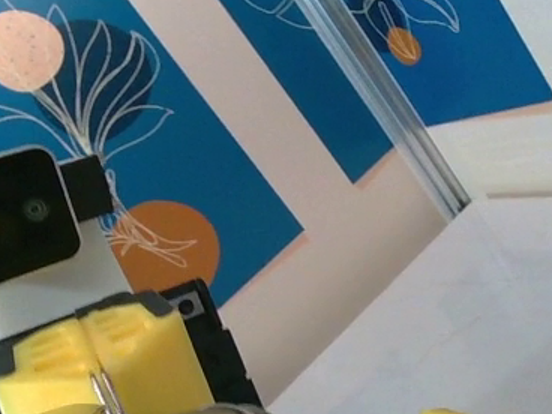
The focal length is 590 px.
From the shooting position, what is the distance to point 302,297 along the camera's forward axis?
89.0 cm

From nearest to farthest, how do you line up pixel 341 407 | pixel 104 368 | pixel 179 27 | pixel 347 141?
pixel 104 368, pixel 341 407, pixel 179 27, pixel 347 141

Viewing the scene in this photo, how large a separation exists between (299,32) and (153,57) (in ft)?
0.746

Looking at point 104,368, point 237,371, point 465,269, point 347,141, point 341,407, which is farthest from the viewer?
point 347,141

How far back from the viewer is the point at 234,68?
2.817 feet

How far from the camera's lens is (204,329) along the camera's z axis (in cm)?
21.9

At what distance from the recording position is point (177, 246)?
2.689ft

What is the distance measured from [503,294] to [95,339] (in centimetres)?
61.2

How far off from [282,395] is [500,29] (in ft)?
1.764

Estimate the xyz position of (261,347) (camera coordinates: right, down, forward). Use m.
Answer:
(-0.021, 0.207, 0.863)

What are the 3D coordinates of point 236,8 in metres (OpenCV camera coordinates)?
(-0.058, -0.288, 0.861)

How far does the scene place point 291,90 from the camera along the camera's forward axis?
891 millimetres

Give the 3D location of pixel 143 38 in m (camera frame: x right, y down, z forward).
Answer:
(-0.183, -0.231, 0.809)

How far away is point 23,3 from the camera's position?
0.750 metres

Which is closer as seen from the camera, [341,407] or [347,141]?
[341,407]

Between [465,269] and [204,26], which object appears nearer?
[465,269]

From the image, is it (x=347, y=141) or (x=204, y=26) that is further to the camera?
(x=347, y=141)

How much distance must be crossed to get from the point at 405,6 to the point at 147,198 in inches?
16.99

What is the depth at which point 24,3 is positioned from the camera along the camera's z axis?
751mm

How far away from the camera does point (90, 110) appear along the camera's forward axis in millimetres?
780

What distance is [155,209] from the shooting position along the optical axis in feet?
2.655

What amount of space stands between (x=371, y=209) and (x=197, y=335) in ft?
2.452

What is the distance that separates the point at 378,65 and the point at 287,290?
0.369 m
